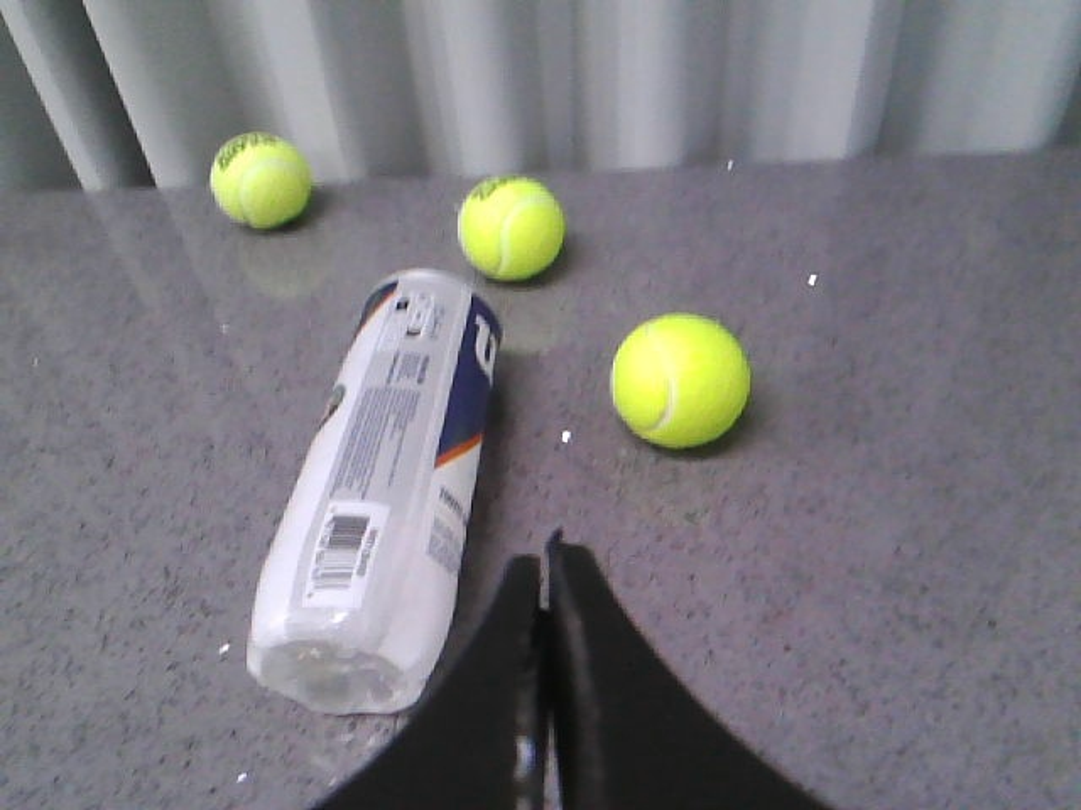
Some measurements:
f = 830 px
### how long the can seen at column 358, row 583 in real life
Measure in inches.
8 inches or so.

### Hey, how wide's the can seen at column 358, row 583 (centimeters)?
7 centimeters or so.

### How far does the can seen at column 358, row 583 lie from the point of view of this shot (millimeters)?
That's 288 millimeters.

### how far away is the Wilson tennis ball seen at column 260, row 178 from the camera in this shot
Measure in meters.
Estimated at 0.58 meters.

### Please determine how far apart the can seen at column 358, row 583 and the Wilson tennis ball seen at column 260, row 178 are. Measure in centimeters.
Roughly 38 centimeters in a straight line.

